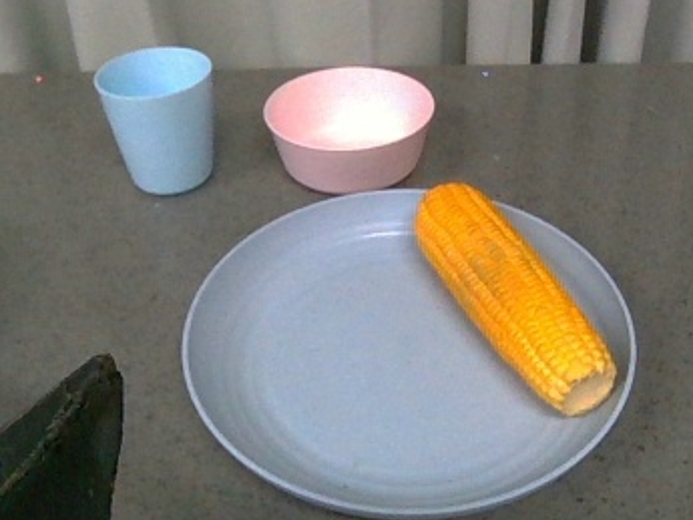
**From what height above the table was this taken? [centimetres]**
30.7 centimetres

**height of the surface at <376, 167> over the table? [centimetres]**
2.5 centimetres

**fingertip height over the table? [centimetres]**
23.2 centimetres

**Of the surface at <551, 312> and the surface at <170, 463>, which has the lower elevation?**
The surface at <170, 463>

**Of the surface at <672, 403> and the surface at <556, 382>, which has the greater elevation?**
The surface at <556, 382>

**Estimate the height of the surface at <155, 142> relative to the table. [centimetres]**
4.7 centimetres

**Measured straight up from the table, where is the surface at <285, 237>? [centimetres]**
2.4 centimetres

